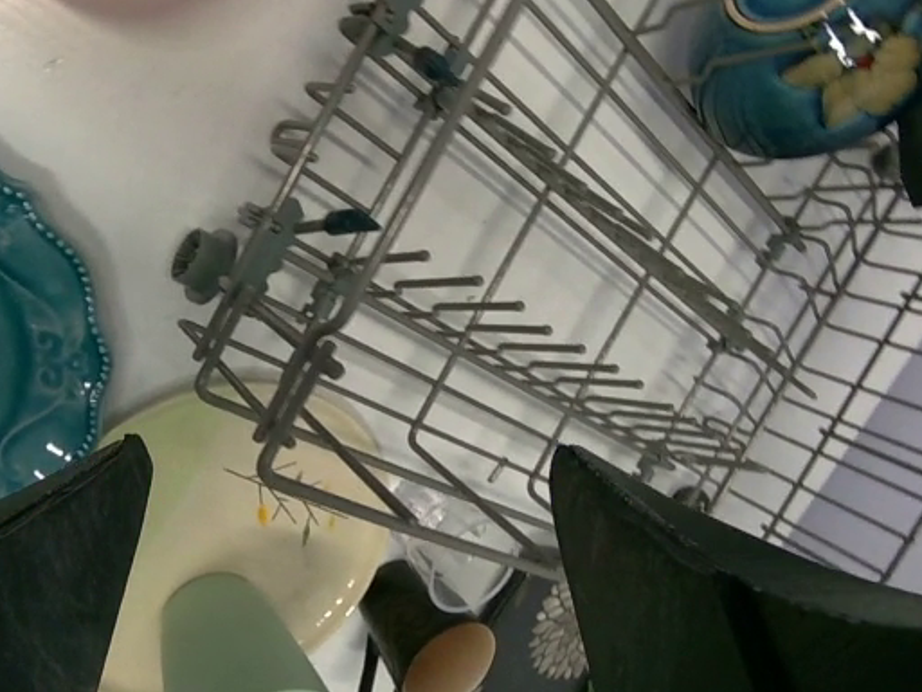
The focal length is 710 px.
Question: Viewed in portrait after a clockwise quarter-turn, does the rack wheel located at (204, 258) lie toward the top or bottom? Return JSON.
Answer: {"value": "top"}

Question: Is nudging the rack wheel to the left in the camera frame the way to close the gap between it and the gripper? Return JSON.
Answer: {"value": "no"}

